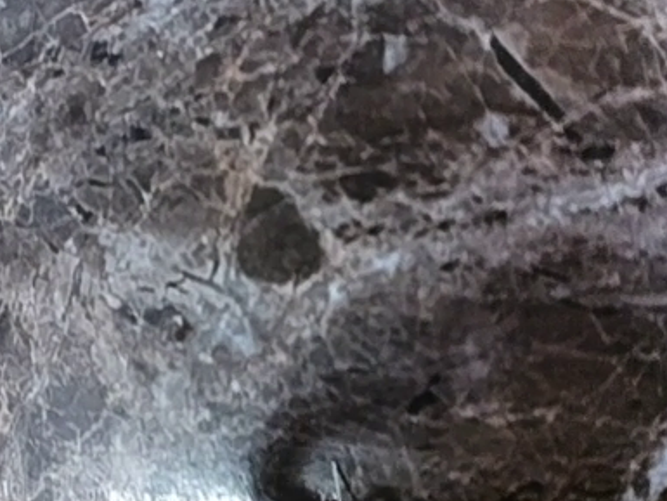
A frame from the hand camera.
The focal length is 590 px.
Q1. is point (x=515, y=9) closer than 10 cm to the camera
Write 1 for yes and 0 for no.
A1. 1

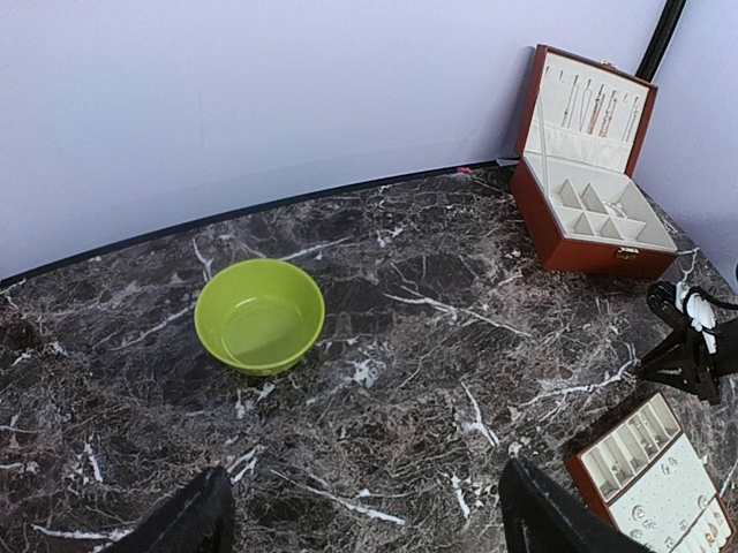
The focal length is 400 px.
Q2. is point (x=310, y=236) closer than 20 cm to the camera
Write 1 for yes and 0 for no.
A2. 0

